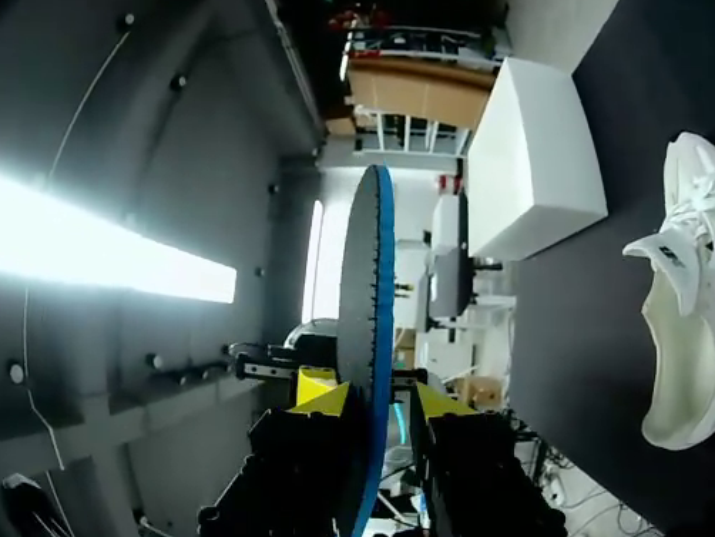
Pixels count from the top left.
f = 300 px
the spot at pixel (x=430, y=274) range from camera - 2.53 m
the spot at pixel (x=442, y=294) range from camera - 1.98 m
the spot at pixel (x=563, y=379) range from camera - 0.43 m
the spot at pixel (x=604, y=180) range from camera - 0.33 m
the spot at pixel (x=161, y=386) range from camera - 2.33 m
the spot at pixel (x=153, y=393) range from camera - 2.16 m
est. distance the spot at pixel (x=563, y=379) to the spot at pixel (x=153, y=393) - 3.03 m
